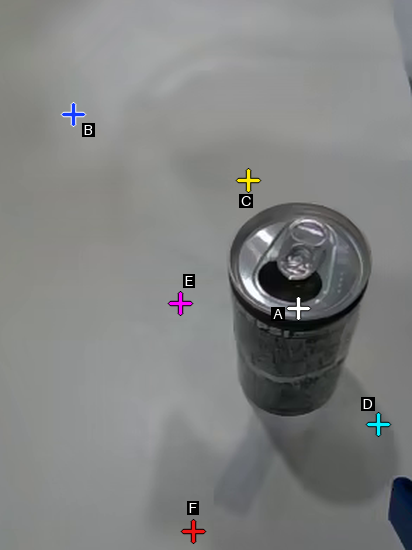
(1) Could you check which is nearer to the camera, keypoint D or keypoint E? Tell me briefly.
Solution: keypoint D
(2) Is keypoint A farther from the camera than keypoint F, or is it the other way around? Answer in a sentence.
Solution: Keypoint F is more distant.
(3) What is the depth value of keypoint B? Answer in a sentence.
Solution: Its depth is about 42.5 centimetres.
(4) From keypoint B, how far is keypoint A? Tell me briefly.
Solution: Somewhere around 29.2 centimetres.
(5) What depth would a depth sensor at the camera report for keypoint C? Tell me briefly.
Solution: Approximately 37.1 centimetres.
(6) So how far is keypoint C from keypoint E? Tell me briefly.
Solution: Around 10.0 centimetres, point to point.
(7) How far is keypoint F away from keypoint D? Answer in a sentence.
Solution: I get 10.6 centimetres.
